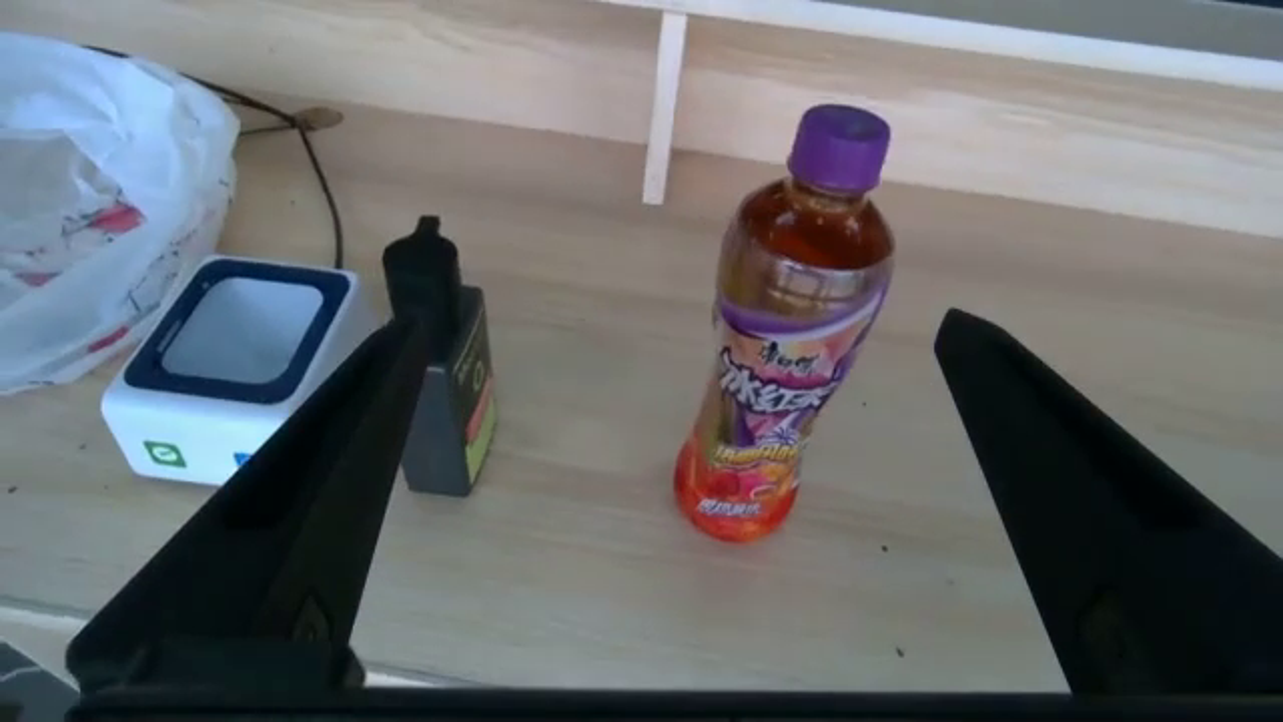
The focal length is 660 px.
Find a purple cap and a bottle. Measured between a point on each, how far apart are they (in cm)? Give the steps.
Purple cap: at (844, 133), depth ≈ 20.2 cm
Bottle: at (804, 267), depth ≈ 21.5 cm
Gap in the image plane ≈ 4.1 cm
Depth gap = 21.5 - 20.2 = 1.3 cm
Straight-line distance = √(gap in the image plane² + depth gap²) = √(4.1² + 1.3²) = 4.3 cm
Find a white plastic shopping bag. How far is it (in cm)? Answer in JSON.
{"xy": [117, 133], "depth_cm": 51.6}
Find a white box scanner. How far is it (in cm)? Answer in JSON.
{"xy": [265, 323], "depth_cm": 35.1}
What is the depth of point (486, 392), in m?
0.347
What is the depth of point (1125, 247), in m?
0.565
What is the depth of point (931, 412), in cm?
42.2
